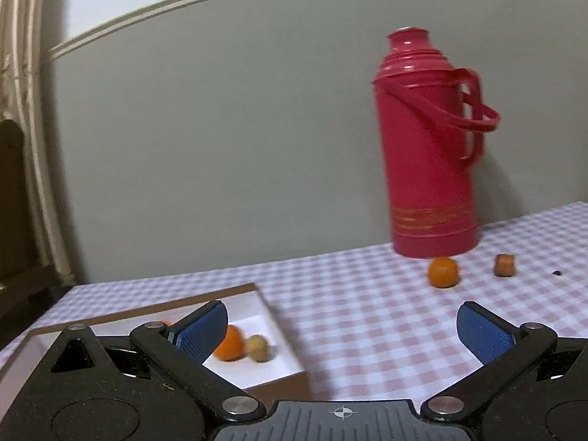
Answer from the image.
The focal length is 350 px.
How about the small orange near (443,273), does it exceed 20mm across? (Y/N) Y
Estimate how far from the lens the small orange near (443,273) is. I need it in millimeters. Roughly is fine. 426mm
